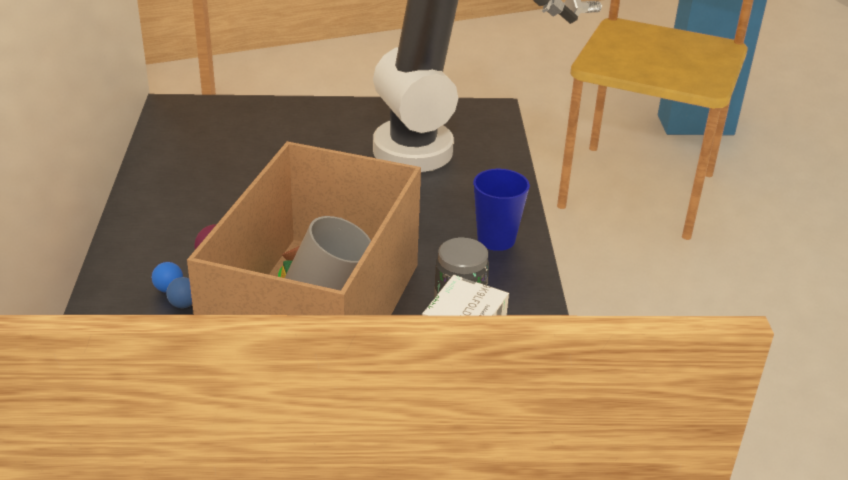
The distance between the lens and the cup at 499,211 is 4.9 ft.
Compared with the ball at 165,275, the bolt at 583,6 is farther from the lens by 1.1 ft.
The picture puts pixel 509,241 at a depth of 5.1 ft.
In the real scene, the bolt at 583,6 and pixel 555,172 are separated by 5.1 ft, point to point.
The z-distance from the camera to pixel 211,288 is 4.1 ft.
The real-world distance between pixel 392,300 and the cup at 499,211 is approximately 0.7 ft.
